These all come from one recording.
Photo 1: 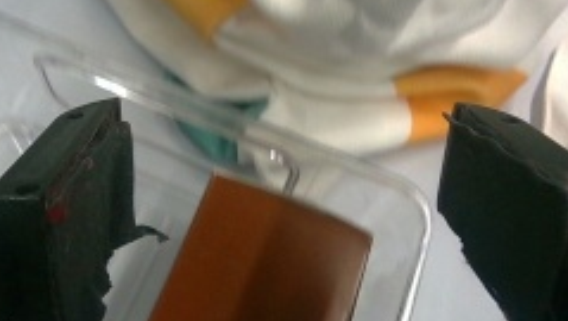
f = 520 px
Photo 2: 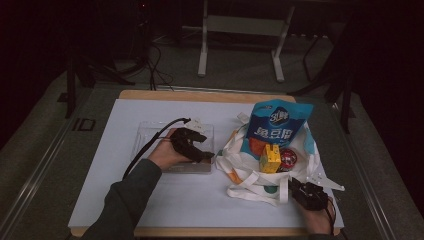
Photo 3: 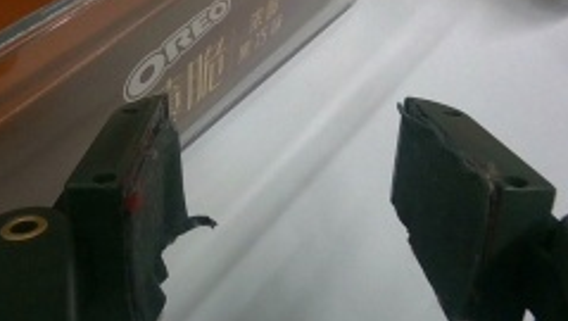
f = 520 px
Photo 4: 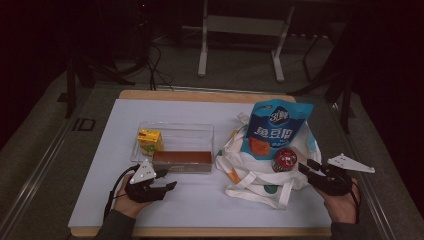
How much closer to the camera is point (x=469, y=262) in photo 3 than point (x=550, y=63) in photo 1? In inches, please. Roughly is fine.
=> 7
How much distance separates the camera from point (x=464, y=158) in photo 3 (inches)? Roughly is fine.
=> 3
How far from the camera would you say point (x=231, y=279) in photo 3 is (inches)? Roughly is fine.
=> 6
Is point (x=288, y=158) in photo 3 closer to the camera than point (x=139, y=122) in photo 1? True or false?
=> true
